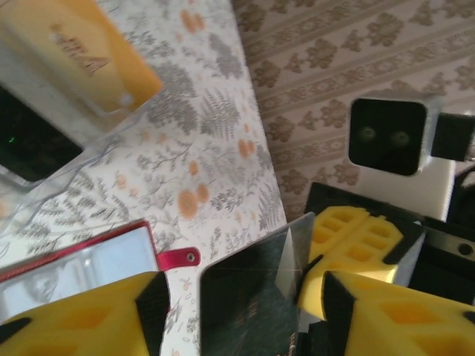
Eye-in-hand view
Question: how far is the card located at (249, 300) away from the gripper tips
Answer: 0.2 in.

